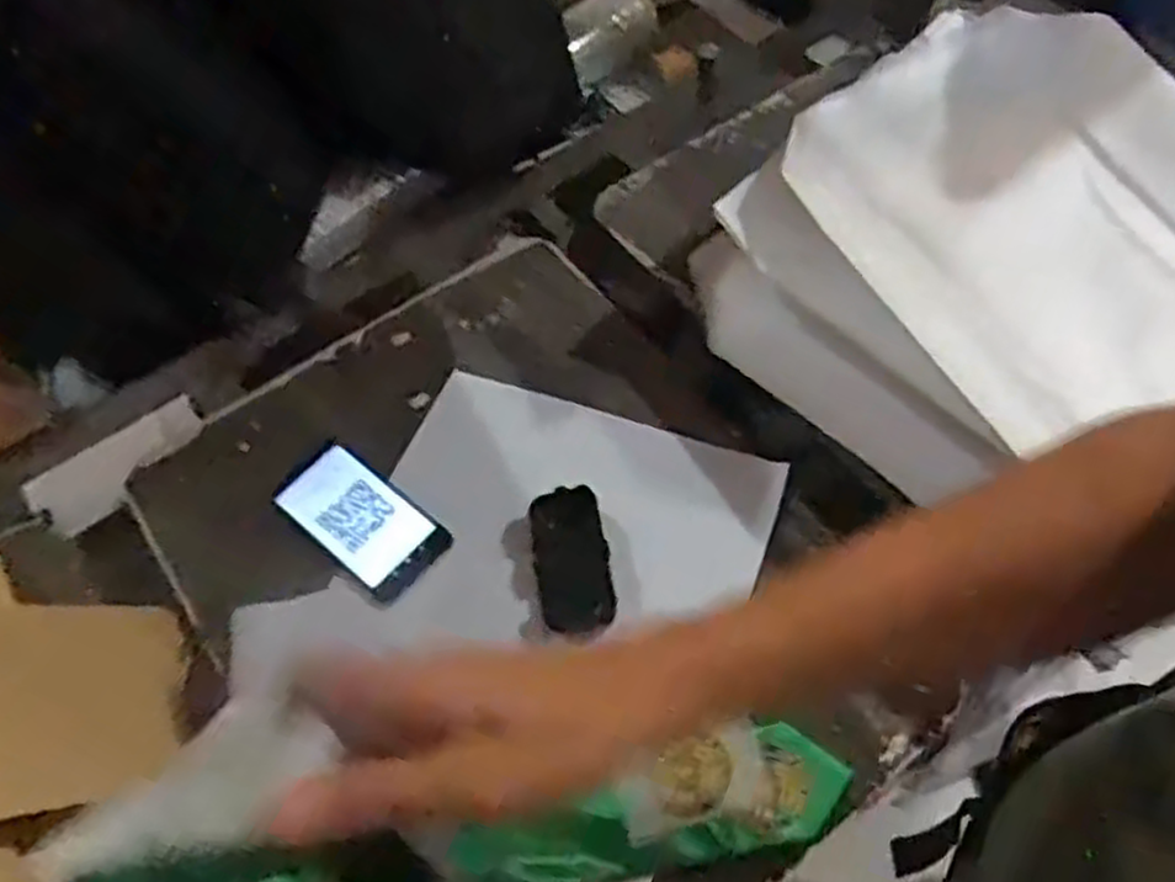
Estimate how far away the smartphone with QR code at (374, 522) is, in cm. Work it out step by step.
Endpoints: (302, 466), (421, 574)
Physical size ≈ 12.1 cm
Apparent size = sqrt((421 - 302)^2 + (574 - 466)^2) = 161 px
Focal length ≈ 910 px
Depth = focal length * physical size / apparent size = 910 * 12.1 / 161 = 68.4 cm
